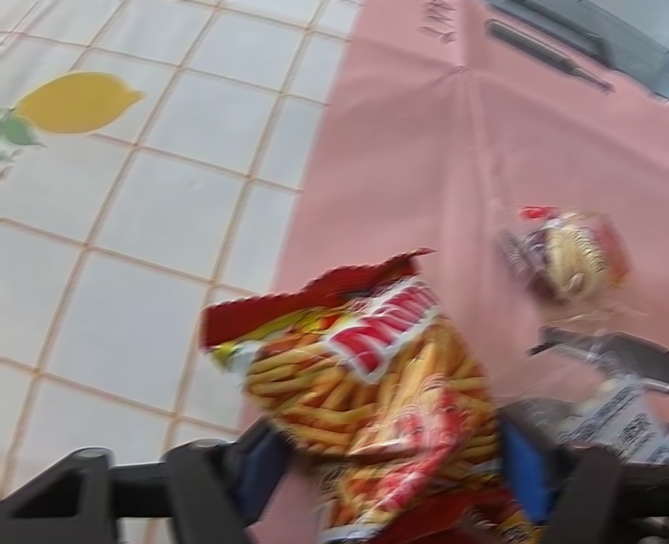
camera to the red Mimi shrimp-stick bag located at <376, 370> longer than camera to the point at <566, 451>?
Yes.
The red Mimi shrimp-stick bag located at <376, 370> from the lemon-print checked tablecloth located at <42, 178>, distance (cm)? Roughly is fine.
Approximately 15 cm.
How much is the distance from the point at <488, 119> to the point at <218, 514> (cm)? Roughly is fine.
Around 24 cm.
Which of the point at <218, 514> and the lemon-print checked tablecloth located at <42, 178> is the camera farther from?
The lemon-print checked tablecloth located at <42, 178> is further away.
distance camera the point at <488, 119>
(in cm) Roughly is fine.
Depth: 26 cm.
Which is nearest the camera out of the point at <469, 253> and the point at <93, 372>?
The point at <93, 372>, I think.
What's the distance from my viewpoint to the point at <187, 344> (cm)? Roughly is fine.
I'd say 17 cm.
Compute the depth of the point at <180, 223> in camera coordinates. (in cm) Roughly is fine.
19 cm.
